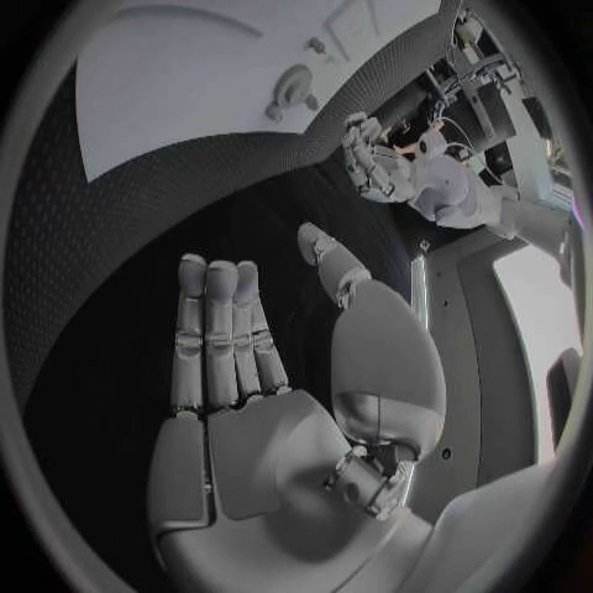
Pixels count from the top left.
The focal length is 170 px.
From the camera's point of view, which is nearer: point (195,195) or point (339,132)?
Point (195,195).
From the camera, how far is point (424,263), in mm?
Around 2451 mm.
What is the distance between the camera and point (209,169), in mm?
Around 217 mm.
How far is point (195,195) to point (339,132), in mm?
Around 524 mm.
